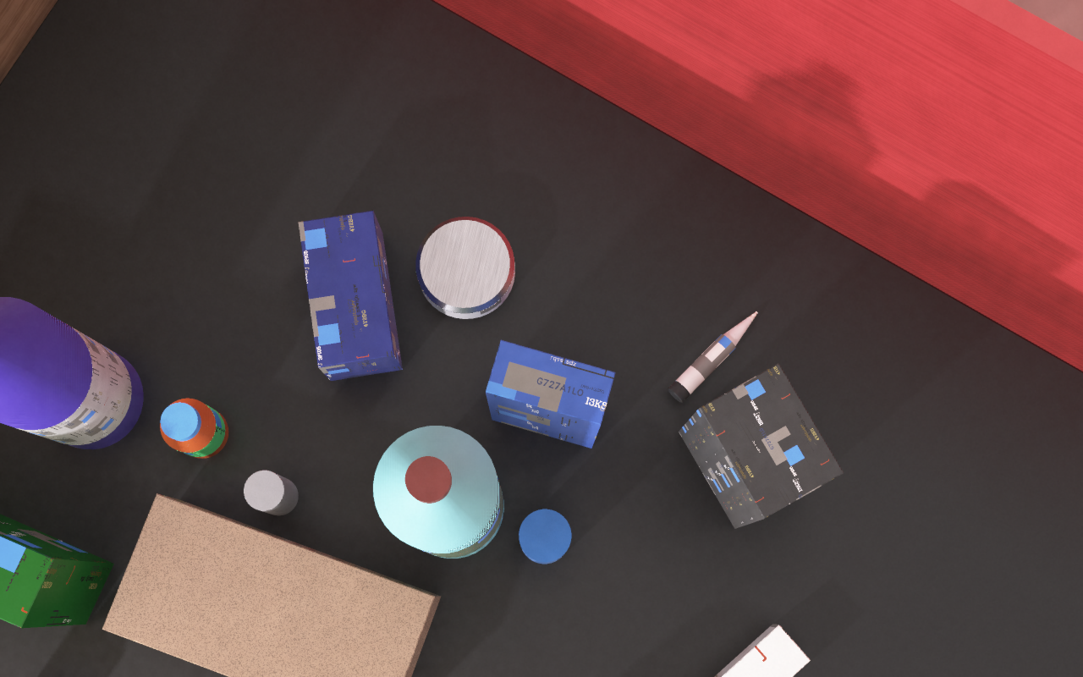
**Question:** How much distance separates the camera from the can at pixel 465,267 in m?
**Answer:** Approximately 1.31 m

**Question:** Can you measure the cylinder at pixel 545,536 to the can at pixel 465,267 in m?
**Answer:** Approximately 0.24 m

**Question:** Please report the distance between the lens and the marker at pixel 708,360. Give it in m.
**Answer:** Approximately 1.31 m

**Question:** Give me the range from the camera to the bottle at pixel 439,492. Give it in m.
**Answer:** Approximately 1.00 m

**Question:** From the camera, how far is the cylinder at pixel 545,536 in m?
**Answer:** Approximately 1.24 m

